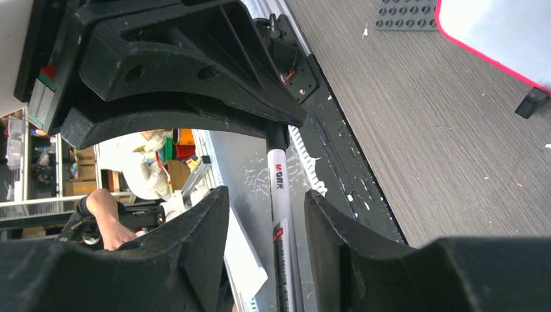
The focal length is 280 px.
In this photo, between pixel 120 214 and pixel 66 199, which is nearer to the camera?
pixel 120 214

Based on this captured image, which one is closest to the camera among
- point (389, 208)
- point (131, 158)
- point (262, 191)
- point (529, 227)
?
point (529, 227)

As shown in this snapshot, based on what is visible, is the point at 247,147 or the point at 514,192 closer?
the point at 514,192

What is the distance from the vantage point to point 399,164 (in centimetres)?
40.1

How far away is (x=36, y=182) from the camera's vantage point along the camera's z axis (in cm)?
323.0

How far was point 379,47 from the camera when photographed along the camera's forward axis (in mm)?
420

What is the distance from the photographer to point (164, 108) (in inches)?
4.91

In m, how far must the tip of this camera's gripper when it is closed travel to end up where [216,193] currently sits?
0.03

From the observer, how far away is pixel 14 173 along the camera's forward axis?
3.12 meters

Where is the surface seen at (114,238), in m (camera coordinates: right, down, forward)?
(-0.423, 0.211, 0.750)

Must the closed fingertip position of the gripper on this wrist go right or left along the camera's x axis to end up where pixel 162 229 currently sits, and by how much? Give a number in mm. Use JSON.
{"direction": "left", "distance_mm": 32}

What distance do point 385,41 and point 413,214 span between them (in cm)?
25.3

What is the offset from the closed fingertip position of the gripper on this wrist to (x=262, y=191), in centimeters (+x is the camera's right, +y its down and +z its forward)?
(-2.1, 5.9, 52.9)

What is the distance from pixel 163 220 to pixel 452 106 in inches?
39.47

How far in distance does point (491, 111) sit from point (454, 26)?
10.4 centimetres

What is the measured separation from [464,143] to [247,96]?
1.023 ft

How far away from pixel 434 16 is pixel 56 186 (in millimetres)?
4062

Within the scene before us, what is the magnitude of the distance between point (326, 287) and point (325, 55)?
48.1 cm

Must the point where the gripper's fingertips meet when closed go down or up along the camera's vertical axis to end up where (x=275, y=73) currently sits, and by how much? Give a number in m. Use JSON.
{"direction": "up", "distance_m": 0.070}

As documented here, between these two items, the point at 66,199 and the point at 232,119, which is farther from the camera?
the point at 66,199

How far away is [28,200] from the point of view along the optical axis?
3.02m

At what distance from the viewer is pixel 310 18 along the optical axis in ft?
1.75

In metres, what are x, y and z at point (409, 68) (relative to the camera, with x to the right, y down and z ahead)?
(0.190, -0.125, 0.385)

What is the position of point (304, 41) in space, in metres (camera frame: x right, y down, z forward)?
(0.064, -0.231, 0.551)

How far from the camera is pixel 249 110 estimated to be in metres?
0.15

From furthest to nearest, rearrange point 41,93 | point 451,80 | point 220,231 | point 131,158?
1. point 131,158
2. point 451,80
3. point 220,231
4. point 41,93

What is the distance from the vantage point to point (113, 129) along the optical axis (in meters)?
0.11
